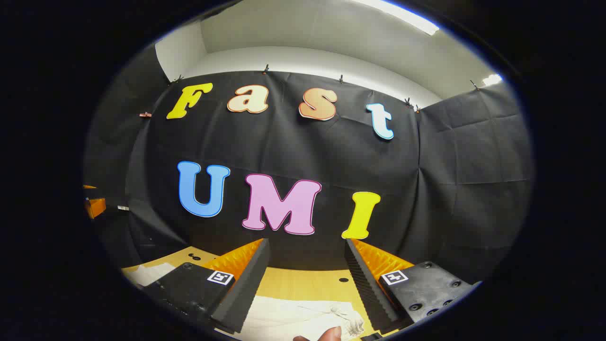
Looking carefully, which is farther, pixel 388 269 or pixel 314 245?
pixel 314 245

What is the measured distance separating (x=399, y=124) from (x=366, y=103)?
9.60 inches

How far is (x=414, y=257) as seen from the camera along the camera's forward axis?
1.954 feet

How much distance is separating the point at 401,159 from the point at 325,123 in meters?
0.469

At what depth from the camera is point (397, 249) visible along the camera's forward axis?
27.55 inches

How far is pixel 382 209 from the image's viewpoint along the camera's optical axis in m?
0.695

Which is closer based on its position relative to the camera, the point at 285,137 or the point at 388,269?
the point at 388,269

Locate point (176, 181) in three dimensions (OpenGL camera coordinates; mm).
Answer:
(-655, -43, -576)

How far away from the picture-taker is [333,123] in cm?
67.7

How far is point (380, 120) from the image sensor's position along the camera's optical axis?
704mm

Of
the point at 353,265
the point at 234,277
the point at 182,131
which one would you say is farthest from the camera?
the point at 182,131

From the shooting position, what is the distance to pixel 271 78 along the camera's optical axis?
29.06 inches

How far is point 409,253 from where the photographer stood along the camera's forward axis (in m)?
0.632

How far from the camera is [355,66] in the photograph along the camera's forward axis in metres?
0.979

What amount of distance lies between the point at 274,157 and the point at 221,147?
292mm

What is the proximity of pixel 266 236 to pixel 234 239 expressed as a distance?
0.612ft

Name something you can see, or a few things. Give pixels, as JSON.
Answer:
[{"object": "trousers", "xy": [303, 319]}]

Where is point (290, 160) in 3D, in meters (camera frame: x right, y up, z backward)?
(-0.059, 0.070, -0.662)
